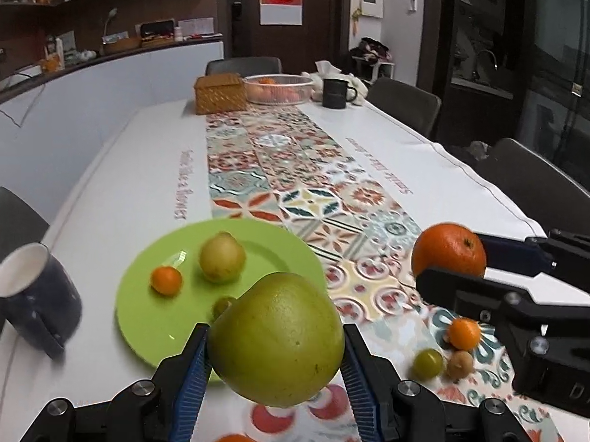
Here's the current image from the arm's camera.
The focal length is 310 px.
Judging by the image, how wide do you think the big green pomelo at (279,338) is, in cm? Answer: 4.4 centimetres
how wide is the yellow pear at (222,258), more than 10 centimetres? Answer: No
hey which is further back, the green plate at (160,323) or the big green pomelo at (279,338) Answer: The green plate
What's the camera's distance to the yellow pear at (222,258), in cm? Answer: 30.0 centimetres
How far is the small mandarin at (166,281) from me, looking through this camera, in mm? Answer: 296 millimetres
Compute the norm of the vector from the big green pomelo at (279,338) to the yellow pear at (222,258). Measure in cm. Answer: 22.0 centimetres
